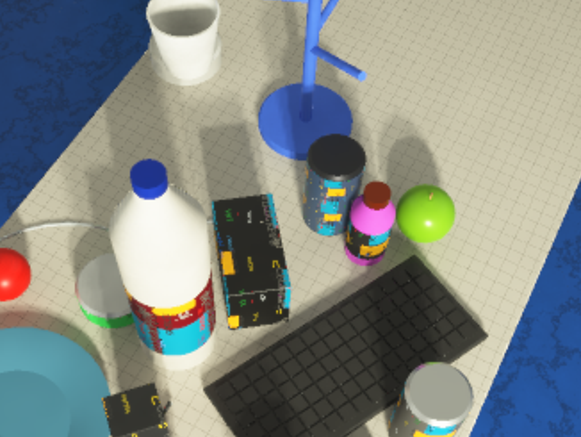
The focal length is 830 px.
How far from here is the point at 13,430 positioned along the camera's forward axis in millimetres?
866

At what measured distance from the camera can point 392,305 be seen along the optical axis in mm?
951

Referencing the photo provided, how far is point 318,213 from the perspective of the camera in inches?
38.59

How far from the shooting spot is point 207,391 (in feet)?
2.917

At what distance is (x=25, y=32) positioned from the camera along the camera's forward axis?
2225mm

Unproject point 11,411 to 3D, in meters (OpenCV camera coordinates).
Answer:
(-0.302, 0.208, 0.878)

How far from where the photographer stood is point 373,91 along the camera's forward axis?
114.8 cm

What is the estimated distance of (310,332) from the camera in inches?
36.57

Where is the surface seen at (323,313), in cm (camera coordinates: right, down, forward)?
(3.8, 10.9, 94.7)

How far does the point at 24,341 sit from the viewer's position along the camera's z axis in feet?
2.996

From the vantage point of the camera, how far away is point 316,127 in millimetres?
1093
